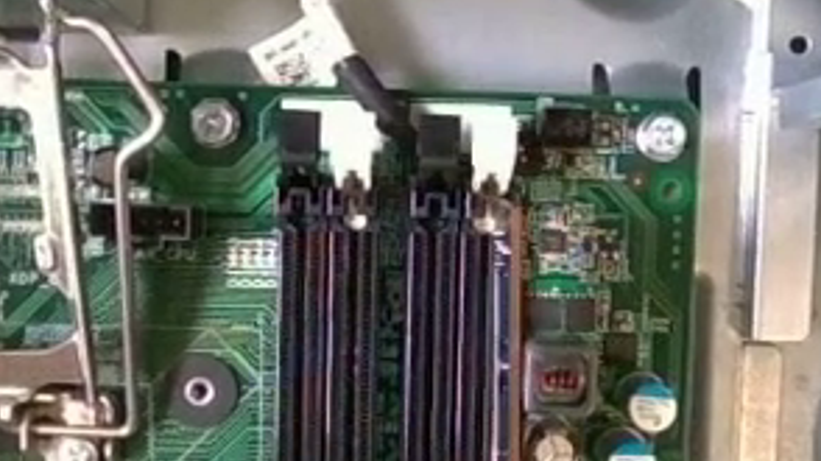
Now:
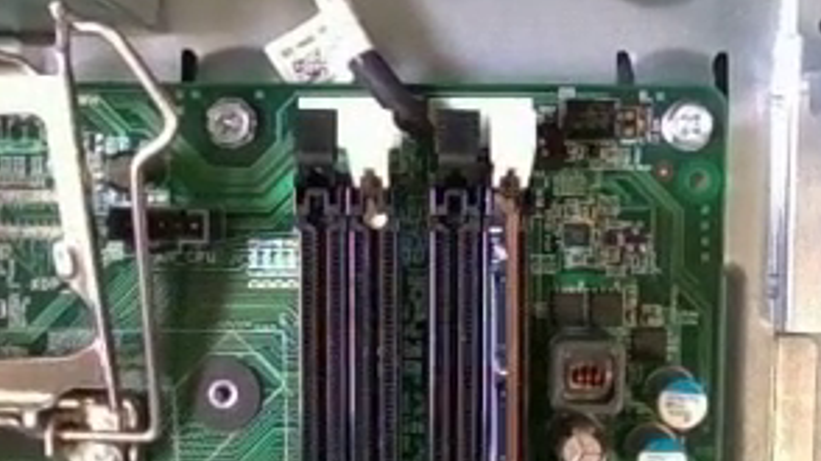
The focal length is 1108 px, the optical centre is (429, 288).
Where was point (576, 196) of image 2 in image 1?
[552, 203]
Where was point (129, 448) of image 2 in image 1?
[104, 443]
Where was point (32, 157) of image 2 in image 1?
[13, 152]
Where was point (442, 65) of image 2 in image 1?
[422, 72]
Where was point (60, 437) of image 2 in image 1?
[34, 431]
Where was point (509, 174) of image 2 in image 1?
[489, 179]
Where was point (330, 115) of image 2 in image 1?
[314, 117]
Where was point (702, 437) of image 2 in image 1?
[670, 441]
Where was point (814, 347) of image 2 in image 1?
[778, 356]
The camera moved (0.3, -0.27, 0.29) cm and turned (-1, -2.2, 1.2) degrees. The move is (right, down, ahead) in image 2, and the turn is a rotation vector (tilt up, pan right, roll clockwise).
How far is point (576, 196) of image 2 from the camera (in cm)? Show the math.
In image 1: (552, 203)
Lens distortion: small
Corrected for the turn = (552, 203) rotated by (1, 2.2, -1.2) degrees = (593, 180)
Shift in x = 593 - 576 = 17 px
Pixels from centre = 593 - 429 = 164 px
Depth = (focal length * move right - pixels from centre * move ahead) / shift = (1108 * 0.3 - 164 * 0.29) / 17 = (332.4 - 47.56) / 17 = 284.84 / 17 = 16.8 cm
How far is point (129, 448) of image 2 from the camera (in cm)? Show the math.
In image 1: (104, 443)
Lens distortion: small
Corrected for the turn = (104, 443) rotated by (1, 2.2, -1.2) degrees = (153, 428)
Shift in x = 153 - 129 = 24 px
Pixels from centre = 153 - 429 = -276 px
Depth = (focal length * move right - pixels from centre * move ahead) / shift = (1108 * 0.3 - (-276) * 0.29) / 24 = (332.4 - (-80.04)) / 24 = 412.44 / 24 = 17.2 cm
